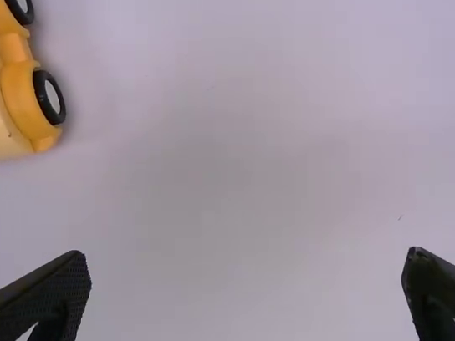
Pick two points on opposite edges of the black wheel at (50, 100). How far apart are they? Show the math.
Actual size: about 2.6 cm
Endpoints: (40, 70), (58, 123)
Size in the image = sqrt((58 - 40)^2 + (123 - 70)^2) = 56 px
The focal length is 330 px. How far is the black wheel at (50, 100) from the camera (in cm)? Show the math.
Distance from the camera = focal length * actual size / size in the image = 330 * 2.6 / 56 = 15.3 cm
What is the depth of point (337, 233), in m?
0.221
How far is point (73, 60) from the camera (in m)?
0.168
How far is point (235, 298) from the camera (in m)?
0.211
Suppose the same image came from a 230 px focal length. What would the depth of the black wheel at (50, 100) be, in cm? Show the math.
Distance from the camera = focal length * actual size / size in the image = 230 * 2.6 / 56 = 10.7 cm
